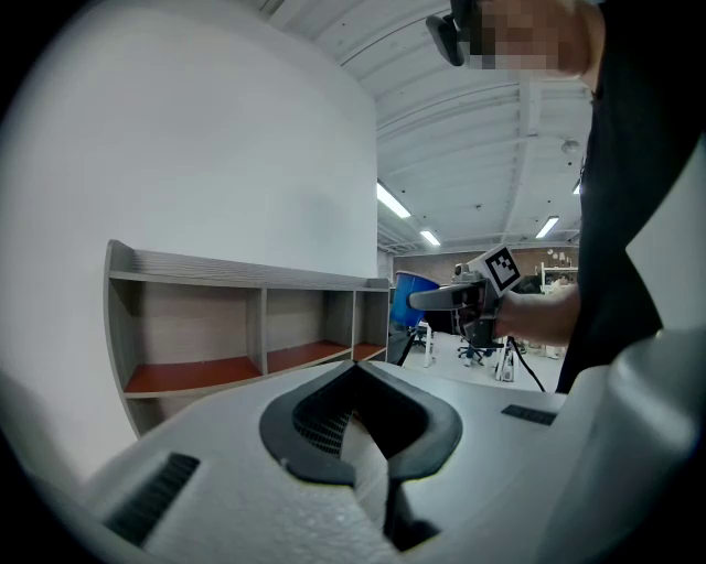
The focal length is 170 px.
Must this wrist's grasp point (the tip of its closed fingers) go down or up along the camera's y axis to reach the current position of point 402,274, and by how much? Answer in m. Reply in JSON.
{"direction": "up", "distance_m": 0.062}

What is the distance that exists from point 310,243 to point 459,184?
105.99 inches

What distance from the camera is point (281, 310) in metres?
0.508

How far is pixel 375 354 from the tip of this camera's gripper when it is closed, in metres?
0.641

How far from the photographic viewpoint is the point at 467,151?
1.453 metres

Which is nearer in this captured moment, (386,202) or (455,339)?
(386,202)

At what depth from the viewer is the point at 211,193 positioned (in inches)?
13.16

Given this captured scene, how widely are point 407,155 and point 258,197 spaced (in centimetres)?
207.0

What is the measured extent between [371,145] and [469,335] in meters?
1.217

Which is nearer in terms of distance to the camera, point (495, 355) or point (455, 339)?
point (495, 355)

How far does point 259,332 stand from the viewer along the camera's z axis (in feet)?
1.106

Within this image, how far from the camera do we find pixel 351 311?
57.4cm

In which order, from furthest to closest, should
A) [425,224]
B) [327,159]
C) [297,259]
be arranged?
[425,224], [327,159], [297,259]

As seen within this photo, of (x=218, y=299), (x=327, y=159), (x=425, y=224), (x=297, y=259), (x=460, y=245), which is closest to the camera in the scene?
(x=218, y=299)

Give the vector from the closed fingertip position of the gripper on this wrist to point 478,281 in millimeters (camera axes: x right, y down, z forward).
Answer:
(171, -51, 96)

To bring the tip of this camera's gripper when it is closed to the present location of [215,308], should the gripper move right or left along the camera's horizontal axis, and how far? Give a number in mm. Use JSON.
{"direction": "left", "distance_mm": 364}

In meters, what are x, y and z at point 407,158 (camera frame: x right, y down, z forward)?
(0.683, -1.548, 1.772)

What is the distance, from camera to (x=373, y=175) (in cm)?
93.6

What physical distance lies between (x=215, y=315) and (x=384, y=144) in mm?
2200

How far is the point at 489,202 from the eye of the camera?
7.711ft

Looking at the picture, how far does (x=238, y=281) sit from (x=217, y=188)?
29.2 centimetres

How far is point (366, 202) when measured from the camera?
34.16 inches

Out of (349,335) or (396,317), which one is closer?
(396,317)

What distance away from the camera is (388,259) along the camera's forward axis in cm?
515.9

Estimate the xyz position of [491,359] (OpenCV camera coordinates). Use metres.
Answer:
(2.466, 1.428, 2.305)

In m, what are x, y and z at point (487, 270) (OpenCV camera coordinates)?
(0.188, -0.014, 0.198)

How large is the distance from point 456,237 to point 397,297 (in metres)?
4.998
